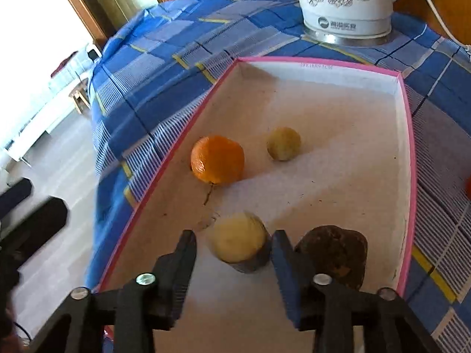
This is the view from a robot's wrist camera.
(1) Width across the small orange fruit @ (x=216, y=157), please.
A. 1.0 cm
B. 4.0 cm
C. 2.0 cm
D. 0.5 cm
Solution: B
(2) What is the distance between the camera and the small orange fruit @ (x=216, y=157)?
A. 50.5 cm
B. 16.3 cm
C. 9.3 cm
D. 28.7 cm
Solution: B
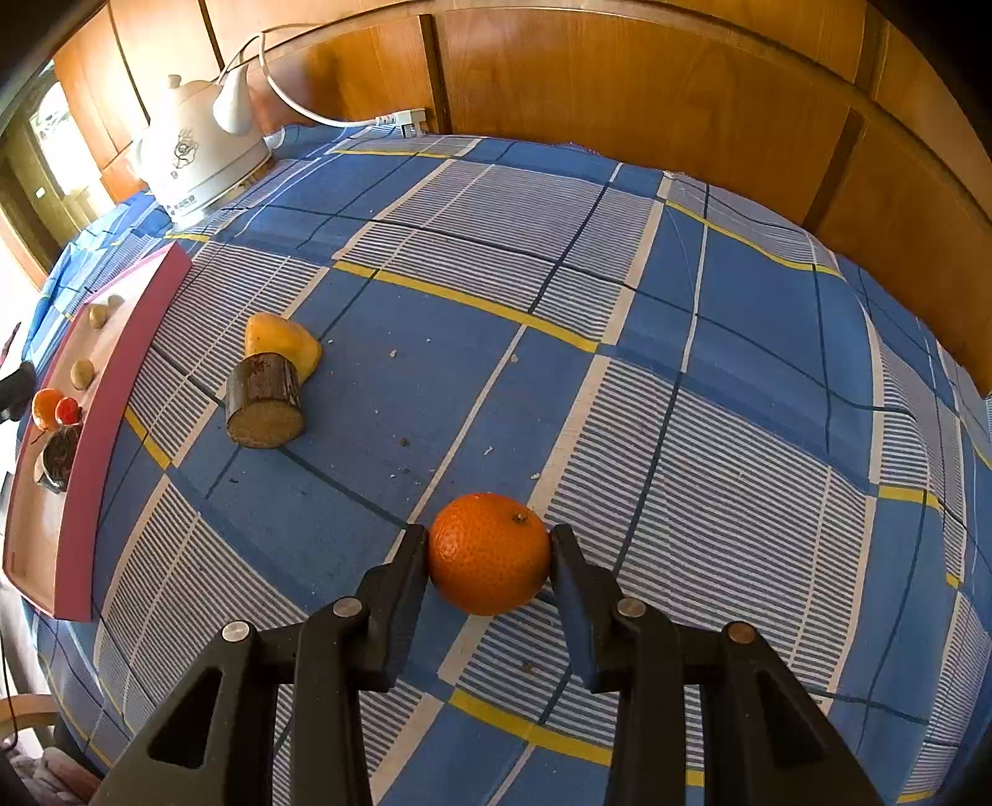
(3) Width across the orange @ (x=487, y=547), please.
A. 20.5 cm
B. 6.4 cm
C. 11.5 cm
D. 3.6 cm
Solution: D
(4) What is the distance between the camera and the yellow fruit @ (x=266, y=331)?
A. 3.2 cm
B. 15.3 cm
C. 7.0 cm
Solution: B
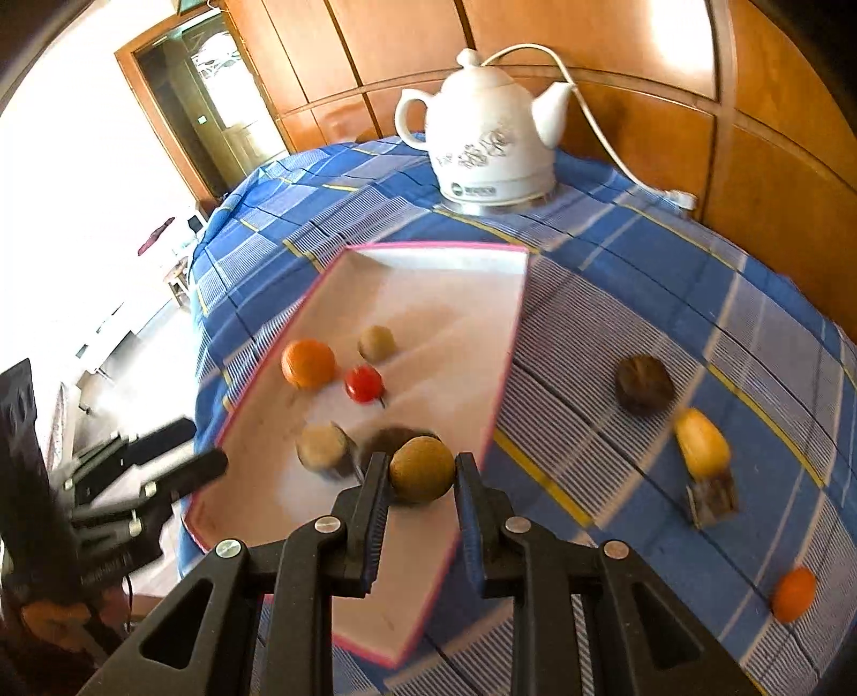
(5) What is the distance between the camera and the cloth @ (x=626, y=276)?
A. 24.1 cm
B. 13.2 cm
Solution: A
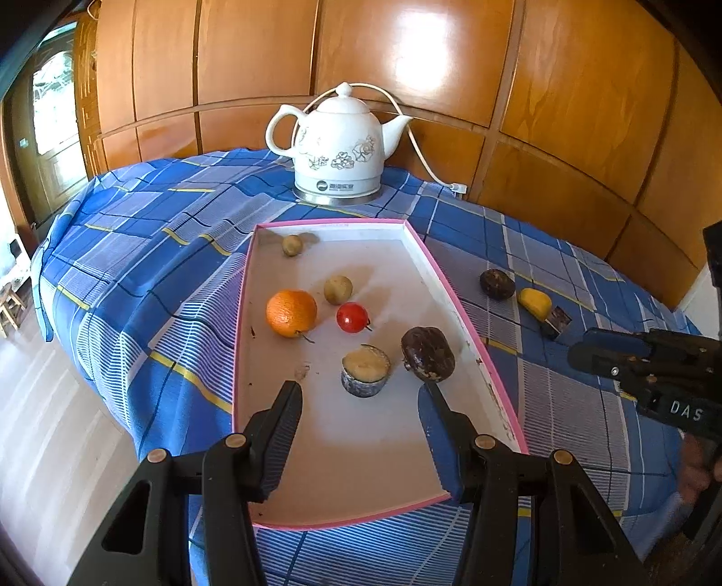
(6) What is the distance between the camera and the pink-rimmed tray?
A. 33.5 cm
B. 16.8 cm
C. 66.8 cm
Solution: B
